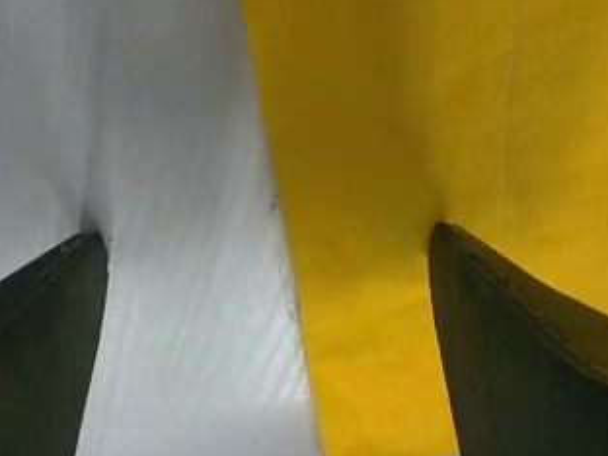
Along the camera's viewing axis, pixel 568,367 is 85 mm out.
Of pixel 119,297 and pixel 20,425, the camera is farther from pixel 119,297.
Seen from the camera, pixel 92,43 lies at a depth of 117 mm.
